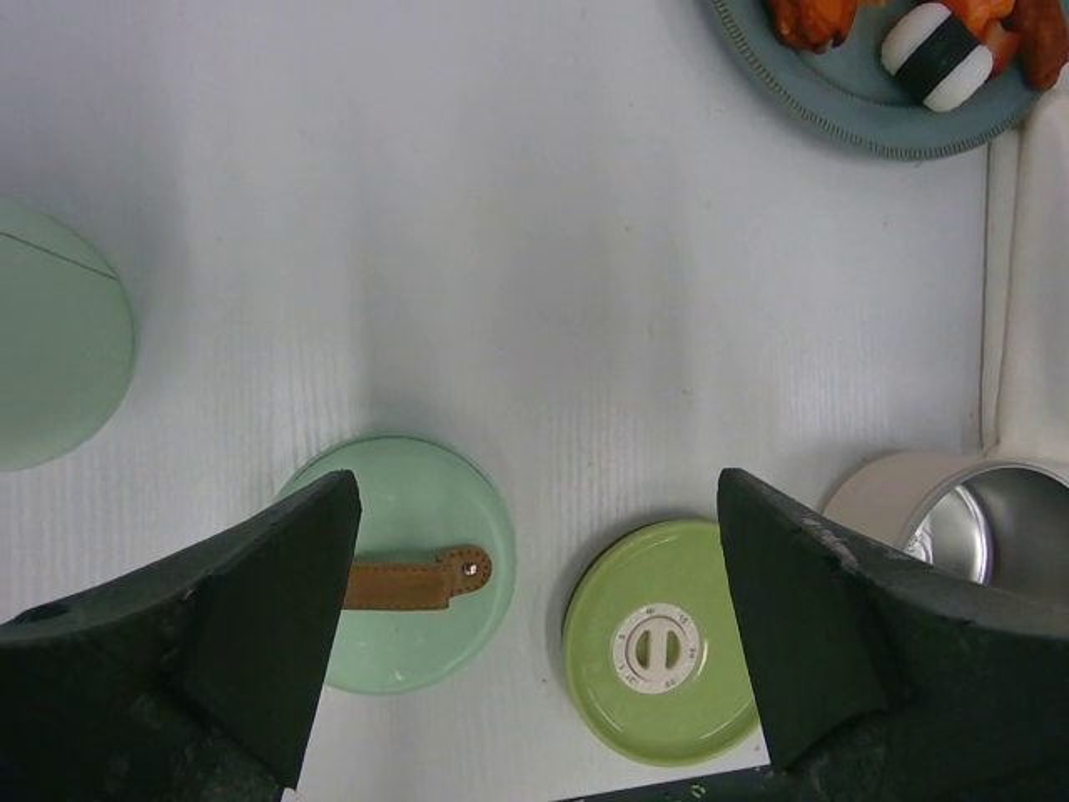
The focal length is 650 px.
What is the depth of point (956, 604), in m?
0.073
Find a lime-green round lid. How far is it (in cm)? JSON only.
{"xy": [663, 644], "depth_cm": 30.2}
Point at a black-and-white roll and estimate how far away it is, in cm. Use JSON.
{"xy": [936, 47], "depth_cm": 29.3}
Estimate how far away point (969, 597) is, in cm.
7.7
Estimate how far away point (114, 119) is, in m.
0.258
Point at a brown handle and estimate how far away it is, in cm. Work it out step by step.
Position in the image: (401, 568)
Edge pixels: (413, 560), (421, 611)
Size in pixels = sqrt((421 - 413)**2 + (611 - 560)**2) = 52 px
Physical size ~ 2.0 cm
Distance from the camera = focal length * physical size / size in pixels = 650 * 2.0 / 52 = 25.0 cm
